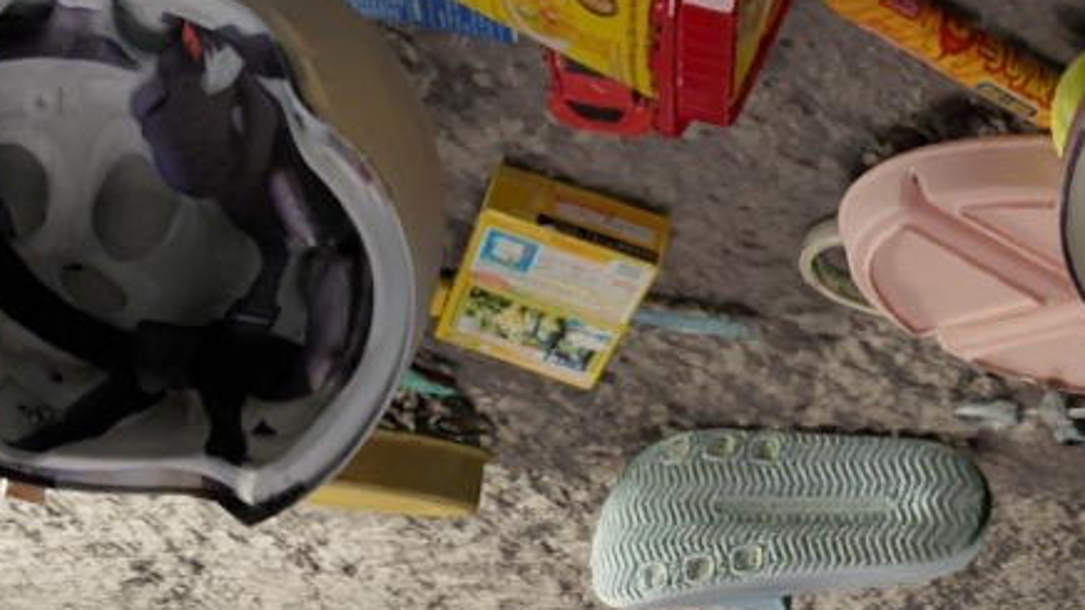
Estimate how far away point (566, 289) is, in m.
1.099
